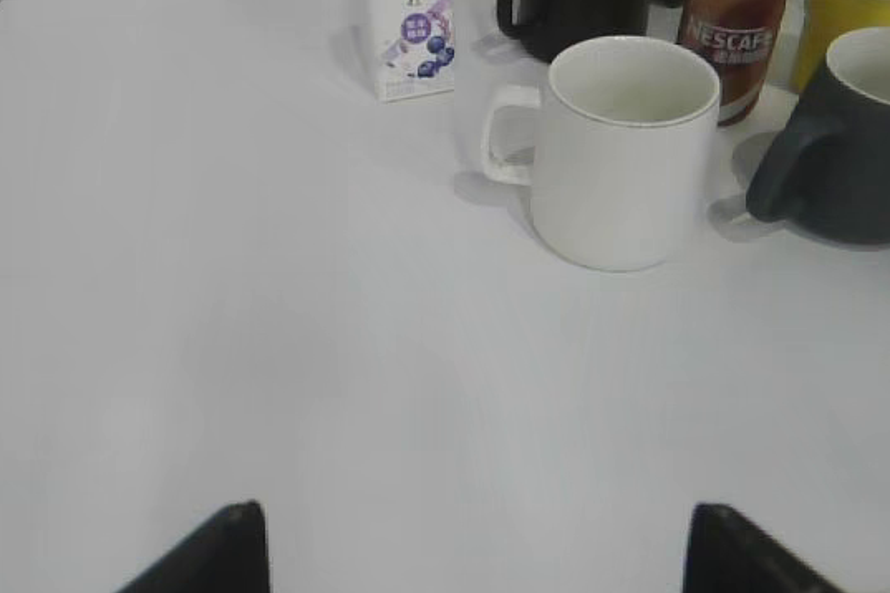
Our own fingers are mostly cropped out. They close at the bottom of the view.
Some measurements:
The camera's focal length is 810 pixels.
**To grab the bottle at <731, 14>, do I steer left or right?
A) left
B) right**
B

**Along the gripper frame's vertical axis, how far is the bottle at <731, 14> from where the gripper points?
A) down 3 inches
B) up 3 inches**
B

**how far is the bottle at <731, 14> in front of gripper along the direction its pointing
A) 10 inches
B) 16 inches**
B

